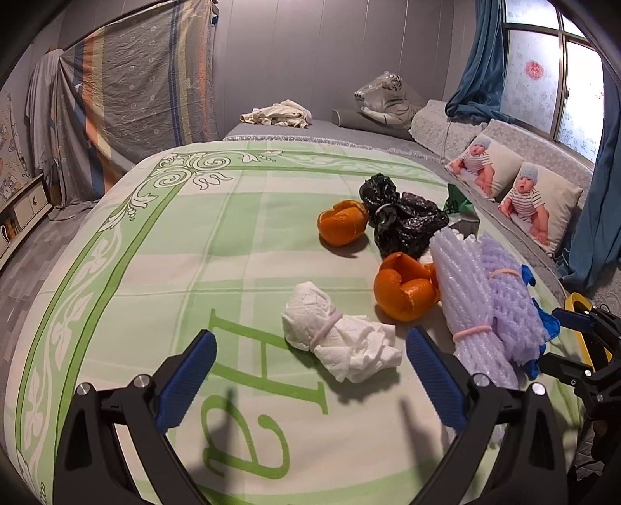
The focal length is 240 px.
Depth reading at the black plastic bag seen at <404, 221>? Report lengths in centimeters.
21.7 cm

Give me the direct distance from the green-and-white blanket seen at <163, 272> to the plush tiger seen at <384, 97>. Report lengths in centimeters.
218.1 cm

Given the spot at pixel <398, 285> and the green-and-white blanket seen at <163, 272>, return the one farther from the camera.
The green-and-white blanket seen at <163, 272>

whether the plush tiger seen at <384, 97> is farther from the viewer than the white paper towel wad seen at <342, 342>
Yes

